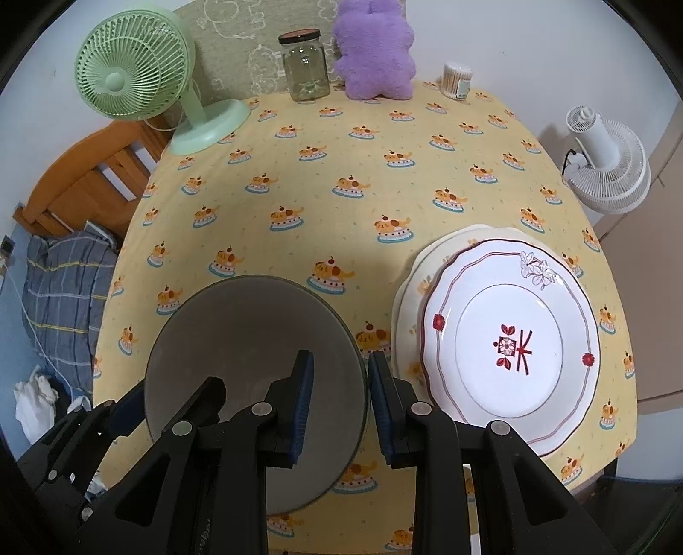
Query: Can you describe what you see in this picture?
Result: My black gripper is over a table with a yellow patterned tablecloth that holds a dark round object, some white plates, a green fan, a glass jar and a purple plush toy, with a white fan off to the right.
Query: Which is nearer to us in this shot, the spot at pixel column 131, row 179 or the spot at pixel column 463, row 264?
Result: spot at pixel column 463, row 264
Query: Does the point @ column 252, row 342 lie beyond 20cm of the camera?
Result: no
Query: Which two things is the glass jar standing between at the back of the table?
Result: The green fan and the purple plush toy
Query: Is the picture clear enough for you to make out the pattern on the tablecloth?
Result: Yes, it's clear enough
